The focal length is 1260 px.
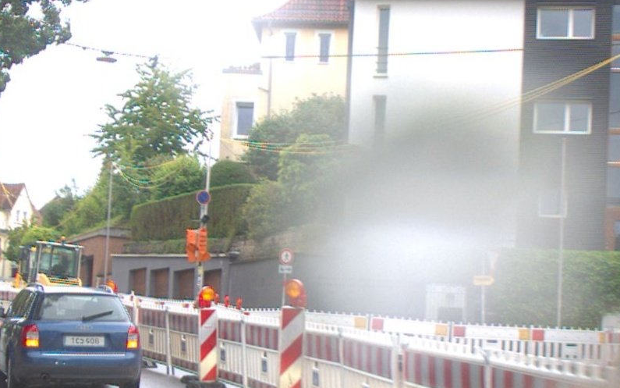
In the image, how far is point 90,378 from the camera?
15.5m

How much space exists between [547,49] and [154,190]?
65.7 ft

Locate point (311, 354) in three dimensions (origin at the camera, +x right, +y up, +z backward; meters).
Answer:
(0.01, -1.76, -14.49)

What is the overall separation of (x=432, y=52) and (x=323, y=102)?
15.1 metres

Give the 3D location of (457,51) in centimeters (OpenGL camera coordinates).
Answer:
(456, 418, -3958)

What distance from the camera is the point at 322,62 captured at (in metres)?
57.6

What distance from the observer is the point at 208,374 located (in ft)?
60.0

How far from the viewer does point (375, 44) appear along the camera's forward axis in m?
40.1

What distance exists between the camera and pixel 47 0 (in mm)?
18232

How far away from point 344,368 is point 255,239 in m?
26.4

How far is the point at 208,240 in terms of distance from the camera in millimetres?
38531

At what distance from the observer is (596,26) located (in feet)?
129

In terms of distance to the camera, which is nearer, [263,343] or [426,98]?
[263,343]

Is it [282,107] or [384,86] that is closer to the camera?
[384,86]

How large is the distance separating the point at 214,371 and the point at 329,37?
4058 centimetres

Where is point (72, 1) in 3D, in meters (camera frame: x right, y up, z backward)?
(-3.40, 2.61, -18.28)

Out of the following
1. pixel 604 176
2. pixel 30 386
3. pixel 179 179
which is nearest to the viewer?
pixel 30 386

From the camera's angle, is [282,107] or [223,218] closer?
[223,218]

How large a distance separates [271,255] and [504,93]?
340 inches

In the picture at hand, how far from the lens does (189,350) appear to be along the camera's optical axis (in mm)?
19914

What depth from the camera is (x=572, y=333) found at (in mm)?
32996

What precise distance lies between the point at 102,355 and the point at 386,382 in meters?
5.31

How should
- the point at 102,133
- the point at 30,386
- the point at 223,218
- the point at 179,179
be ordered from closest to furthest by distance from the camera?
the point at 30,386 < the point at 223,218 < the point at 179,179 < the point at 102,133
